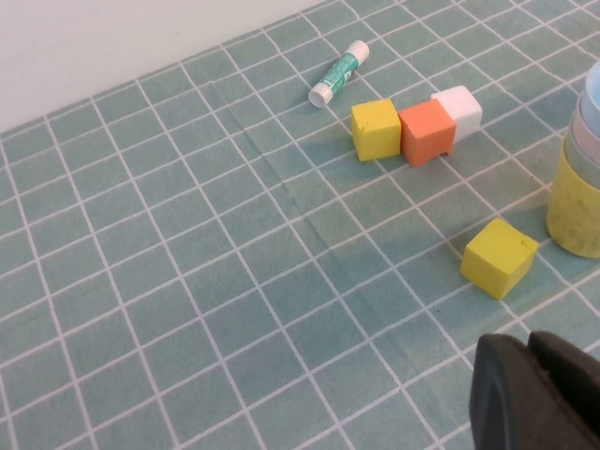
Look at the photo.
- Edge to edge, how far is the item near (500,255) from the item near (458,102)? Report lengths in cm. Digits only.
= 10.8
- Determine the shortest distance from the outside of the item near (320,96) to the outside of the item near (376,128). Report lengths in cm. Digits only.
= 4.6
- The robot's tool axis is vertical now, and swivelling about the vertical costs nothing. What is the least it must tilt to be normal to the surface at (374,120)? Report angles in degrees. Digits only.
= 1
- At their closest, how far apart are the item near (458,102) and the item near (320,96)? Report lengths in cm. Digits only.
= 8.7
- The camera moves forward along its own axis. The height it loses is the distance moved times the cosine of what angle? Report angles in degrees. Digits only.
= 36
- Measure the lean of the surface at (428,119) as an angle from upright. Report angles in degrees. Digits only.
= 89
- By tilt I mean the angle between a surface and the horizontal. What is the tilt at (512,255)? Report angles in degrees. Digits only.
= 0
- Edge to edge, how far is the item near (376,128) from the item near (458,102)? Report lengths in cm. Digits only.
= 3.5
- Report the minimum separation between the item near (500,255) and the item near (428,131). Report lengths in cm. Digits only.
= 9.1
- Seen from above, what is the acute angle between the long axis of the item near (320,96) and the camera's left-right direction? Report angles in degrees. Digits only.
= 56
